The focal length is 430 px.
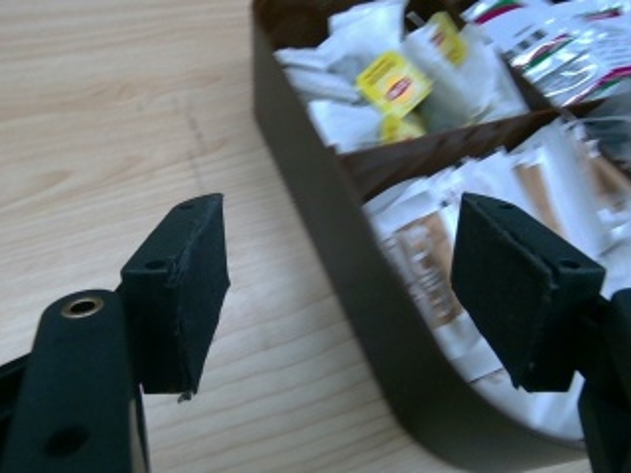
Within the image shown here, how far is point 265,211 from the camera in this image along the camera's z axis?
0.712 ft

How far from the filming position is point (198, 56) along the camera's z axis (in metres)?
0.286

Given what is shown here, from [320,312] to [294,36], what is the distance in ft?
0.531

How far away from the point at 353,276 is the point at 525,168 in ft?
0.299

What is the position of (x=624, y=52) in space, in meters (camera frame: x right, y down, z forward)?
(0.180, -0.107, 0.249)

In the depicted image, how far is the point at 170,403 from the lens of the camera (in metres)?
0.161

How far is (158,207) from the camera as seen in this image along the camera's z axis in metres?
0.211

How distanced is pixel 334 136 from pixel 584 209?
0.106 meters

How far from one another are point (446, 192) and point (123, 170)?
0.533 feet

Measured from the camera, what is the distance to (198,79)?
0.272 m

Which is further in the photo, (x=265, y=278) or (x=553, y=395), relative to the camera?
(x=265, y=278)

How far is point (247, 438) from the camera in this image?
158 mm

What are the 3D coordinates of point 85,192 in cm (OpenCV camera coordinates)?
(-11.5, -2.2, 21.3)

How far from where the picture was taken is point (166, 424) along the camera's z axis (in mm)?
157

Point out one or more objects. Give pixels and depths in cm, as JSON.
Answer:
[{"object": "sachets", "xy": [430, 251], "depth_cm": 16.6}]

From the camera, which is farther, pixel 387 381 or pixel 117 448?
pixel 387 381

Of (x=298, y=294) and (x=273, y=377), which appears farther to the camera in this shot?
(x=298, y=294)

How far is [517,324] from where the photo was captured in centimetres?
8.3
